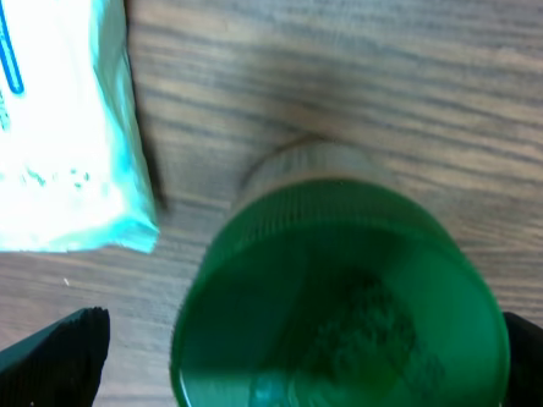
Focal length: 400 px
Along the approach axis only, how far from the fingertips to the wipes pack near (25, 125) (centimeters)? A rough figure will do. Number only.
5
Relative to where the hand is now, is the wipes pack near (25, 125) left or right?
left
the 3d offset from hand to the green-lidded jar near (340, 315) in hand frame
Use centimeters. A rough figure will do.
right by 1, up by 2, back by 2
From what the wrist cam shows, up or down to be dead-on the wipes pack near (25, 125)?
up
